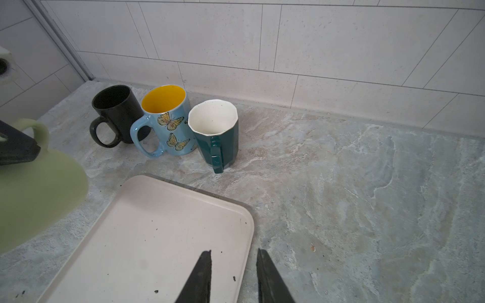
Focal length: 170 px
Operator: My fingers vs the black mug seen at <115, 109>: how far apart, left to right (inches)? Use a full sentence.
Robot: To line the gripper up with the black mug seen at <115, 109>, it needs to move 9.3 in left.
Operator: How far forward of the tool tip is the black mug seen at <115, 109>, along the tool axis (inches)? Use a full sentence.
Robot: The forward distance from the fingertips along the tool axis to the black mug seen at <115, 109> is 11.6 in.
